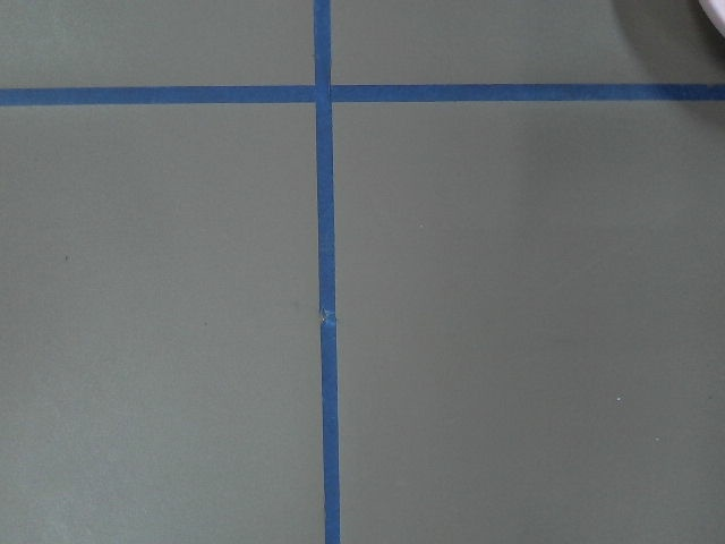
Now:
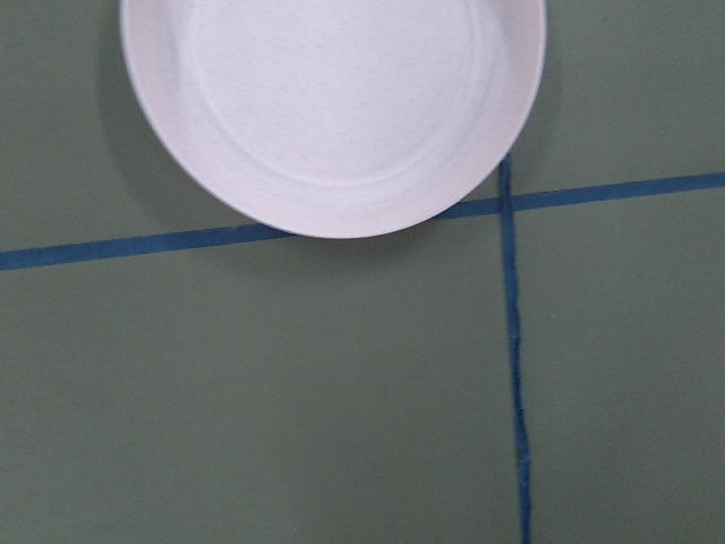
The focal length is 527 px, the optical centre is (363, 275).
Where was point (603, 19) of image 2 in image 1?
out of view
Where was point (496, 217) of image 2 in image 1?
out of view
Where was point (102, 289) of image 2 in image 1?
[678, 131]
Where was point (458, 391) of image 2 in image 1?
out of view
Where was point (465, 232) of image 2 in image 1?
out of view
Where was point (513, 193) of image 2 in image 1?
out of view
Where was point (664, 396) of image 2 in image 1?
out of view
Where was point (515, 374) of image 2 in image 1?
out of view
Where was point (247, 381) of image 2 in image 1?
out of view
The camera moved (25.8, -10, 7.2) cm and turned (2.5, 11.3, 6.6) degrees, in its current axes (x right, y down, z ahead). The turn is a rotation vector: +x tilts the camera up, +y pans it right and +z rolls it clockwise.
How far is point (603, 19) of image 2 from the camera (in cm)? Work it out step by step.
Match in image 1: out of view, so can't triangulate
Estimated depth ≈ 33.0 cm
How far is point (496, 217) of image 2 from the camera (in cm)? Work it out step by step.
Match in image 1: out of view, so can't triangulate
Estimated depth ≈ 32.5 cm
